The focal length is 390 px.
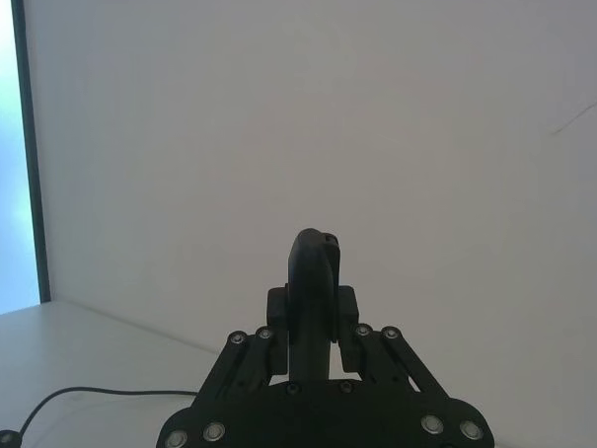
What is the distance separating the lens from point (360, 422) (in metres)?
0.10

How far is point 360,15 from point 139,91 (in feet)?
1.34

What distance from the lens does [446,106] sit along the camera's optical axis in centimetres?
43.8

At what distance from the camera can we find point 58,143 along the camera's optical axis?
823 millimetres

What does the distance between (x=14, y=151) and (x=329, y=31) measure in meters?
0.81

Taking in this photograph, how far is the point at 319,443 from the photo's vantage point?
96 mm

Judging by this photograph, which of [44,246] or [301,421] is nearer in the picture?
[301,421]

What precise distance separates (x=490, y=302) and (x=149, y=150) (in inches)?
23.04

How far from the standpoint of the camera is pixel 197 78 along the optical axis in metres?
0.61

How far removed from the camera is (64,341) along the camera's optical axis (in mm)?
671

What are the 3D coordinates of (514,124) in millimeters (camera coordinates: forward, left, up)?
(409, -228, 105)

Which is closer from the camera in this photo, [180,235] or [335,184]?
[335,184]

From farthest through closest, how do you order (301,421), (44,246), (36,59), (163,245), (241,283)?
1. (44,246)
2. (36,59)
3. (163,245)
4. (241,283)
5. (301,421)

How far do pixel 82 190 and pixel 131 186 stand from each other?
161 mm

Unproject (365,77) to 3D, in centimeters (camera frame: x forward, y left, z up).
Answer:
(47.9, -8.3, 18.1)

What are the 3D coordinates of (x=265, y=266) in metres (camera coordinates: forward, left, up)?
(0.592, 0.050, -0.065)

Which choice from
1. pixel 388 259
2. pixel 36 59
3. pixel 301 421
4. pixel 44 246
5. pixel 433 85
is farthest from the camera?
pixel 44 246

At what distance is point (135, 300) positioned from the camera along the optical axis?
766 mm

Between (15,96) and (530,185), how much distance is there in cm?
101.1

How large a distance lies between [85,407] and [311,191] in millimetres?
404

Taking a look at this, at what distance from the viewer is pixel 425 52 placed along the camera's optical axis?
440 mm

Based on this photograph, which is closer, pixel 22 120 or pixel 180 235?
pixel 180 235

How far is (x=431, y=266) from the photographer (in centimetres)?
47.0
